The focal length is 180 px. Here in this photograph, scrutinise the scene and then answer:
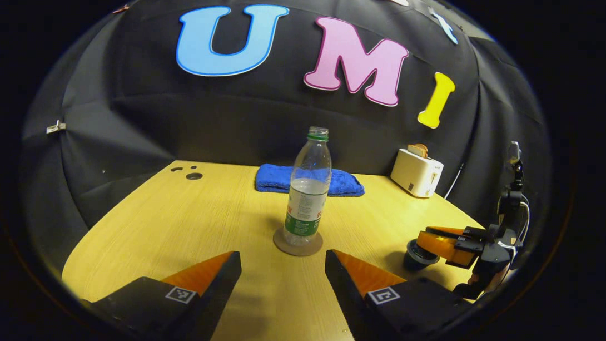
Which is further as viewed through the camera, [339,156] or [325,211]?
[339,156]

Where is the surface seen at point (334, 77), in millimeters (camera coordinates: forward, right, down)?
(420, 93, -291)

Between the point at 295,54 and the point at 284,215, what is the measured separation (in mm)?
451

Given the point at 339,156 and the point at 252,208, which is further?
the point at 339,156

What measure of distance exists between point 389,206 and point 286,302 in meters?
0.406

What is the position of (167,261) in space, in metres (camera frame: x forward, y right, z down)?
(0.168, -0.194, 0.153)

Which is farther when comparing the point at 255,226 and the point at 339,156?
the point at 339,156

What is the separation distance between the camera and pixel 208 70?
339 millimetres

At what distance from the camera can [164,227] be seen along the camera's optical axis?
22.6 cm

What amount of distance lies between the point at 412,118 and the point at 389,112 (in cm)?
12.5

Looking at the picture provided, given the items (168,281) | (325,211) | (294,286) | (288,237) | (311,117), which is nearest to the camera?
(168,281)

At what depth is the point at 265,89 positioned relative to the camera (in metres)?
0.412

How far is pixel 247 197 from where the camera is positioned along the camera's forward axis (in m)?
0.381

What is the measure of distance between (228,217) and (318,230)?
175 millimetres

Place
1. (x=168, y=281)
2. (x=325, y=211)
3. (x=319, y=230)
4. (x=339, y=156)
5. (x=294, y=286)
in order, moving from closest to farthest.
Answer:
1. (x=168, y=281)
2. (x=294, y=286)
3. (x=319, y=230)
4. (x=325, y=211)
5. (x=339, y=156)

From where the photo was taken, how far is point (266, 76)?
391mm

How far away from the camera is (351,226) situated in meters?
0.349

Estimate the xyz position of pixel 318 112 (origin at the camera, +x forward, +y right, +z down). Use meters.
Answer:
(0.477, 0.046, -0.186)

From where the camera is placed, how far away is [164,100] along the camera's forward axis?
13.84 inches

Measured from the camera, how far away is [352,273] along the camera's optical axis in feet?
0.327

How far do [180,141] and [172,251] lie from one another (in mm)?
394

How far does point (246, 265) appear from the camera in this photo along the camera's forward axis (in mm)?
212

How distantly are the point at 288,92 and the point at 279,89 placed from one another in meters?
0.023
